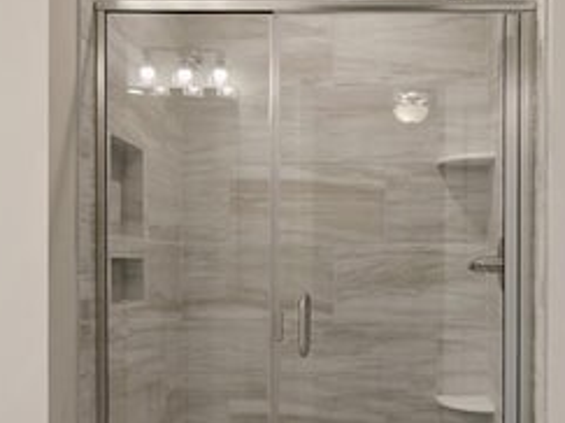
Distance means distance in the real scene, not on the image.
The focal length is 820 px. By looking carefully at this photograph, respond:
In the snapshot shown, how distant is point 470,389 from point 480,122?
744 millimetres

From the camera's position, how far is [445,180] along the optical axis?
2.26 meters

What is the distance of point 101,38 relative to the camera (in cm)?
228

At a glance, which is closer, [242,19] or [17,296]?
[17,296]

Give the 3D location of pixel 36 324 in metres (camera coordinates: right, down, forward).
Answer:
(-0.55, 0.26, 1.91)

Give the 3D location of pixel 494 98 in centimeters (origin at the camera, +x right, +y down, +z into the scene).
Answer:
(58, -31, 223)

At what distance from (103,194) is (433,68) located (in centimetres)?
96

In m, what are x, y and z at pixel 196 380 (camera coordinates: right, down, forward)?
(-0.24, 0.49, 2.36)

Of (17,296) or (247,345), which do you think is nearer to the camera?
(17,296)

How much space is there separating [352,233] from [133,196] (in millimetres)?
604

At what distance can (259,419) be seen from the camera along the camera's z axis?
2.30 meters

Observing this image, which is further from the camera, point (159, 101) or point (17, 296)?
point (159, 101)

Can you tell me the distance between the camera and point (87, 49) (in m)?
2.23

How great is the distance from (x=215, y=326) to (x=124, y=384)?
0.29m

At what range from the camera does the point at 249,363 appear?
231 cm

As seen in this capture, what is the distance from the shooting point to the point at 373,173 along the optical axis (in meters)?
2.29

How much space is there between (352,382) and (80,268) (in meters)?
0.79

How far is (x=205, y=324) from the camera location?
92.1 inches

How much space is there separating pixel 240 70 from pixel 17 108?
0.64m

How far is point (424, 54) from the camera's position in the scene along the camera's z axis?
2286 mm

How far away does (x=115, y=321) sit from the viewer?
2.25 meters
